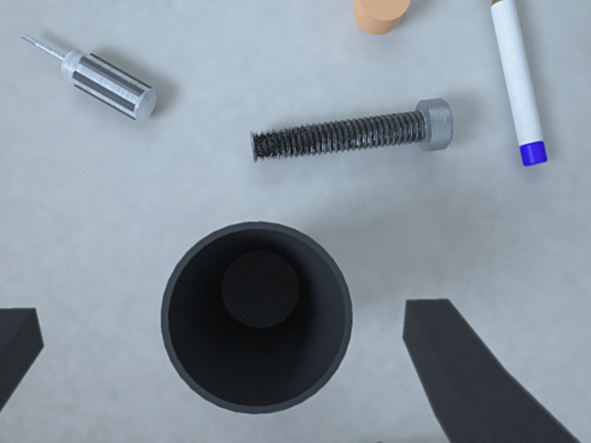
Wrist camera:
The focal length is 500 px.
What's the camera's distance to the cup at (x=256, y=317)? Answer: 30.8 centimetres
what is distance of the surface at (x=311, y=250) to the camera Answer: 20.9 centimetres
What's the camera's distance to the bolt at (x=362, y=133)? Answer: 29.7 centimetres
